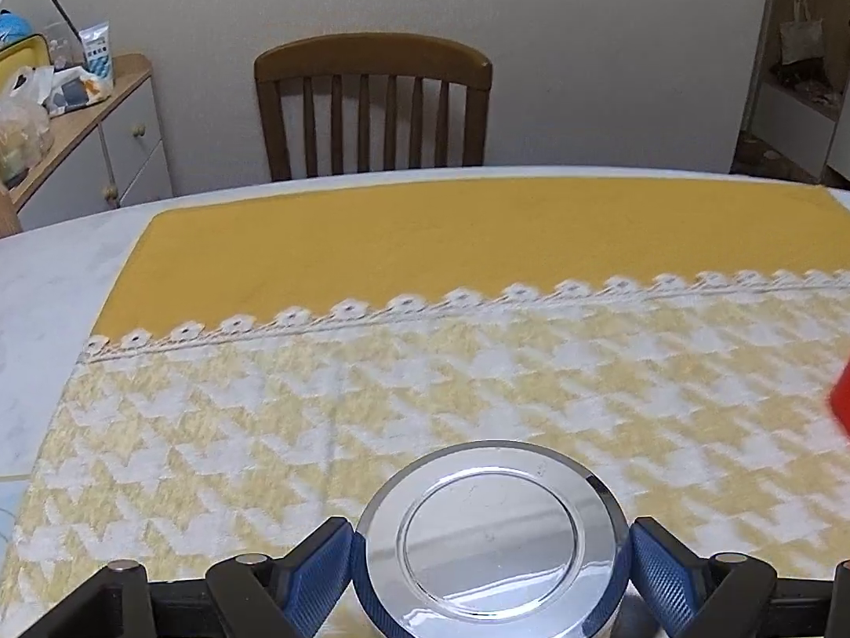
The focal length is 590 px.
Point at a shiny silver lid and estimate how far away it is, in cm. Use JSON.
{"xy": [489, 557], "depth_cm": 14.2}
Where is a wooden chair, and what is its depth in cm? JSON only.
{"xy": [373, 58], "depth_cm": 89.5}
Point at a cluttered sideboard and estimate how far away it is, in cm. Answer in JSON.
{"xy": [66, 122], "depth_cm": 62.0}
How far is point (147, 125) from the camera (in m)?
0.833
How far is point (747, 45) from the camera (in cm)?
108.7
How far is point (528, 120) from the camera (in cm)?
113.2
